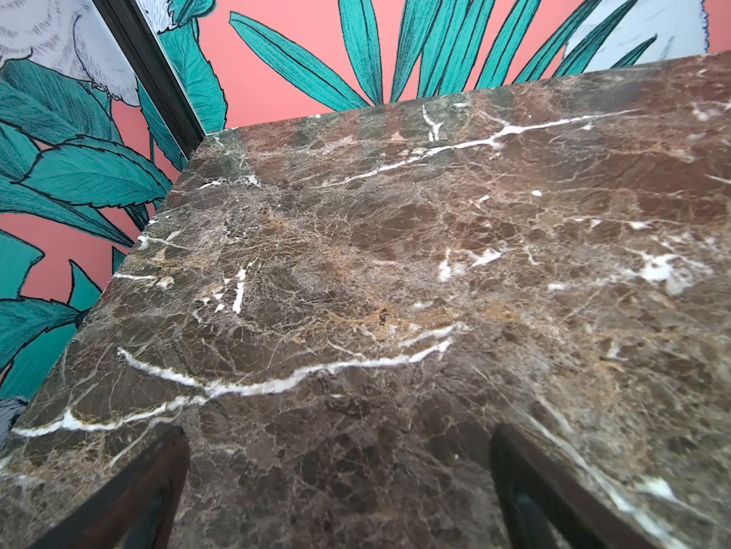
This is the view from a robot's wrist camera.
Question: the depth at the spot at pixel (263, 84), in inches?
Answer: 15.1 inches

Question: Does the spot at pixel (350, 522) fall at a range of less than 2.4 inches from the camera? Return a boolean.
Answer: false

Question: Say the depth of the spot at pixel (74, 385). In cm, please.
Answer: 19.4 centimetres

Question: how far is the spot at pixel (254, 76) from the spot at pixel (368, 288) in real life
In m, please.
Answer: 0.331 metres

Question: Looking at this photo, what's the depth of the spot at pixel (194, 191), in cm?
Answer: 31.5 centimetres

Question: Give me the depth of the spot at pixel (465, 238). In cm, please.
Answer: 22.7 centimetres

